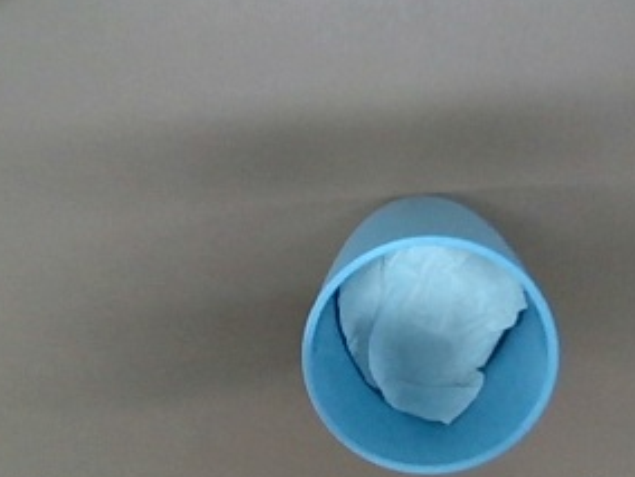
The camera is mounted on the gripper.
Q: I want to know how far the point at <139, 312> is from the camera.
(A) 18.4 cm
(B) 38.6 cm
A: (B) 38.6 cm
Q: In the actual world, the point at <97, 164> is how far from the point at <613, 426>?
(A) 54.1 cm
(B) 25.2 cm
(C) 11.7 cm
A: (B) 25.2 cm
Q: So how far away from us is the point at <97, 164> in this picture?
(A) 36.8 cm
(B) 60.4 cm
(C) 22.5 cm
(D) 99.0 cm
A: (A) 36.8 cm
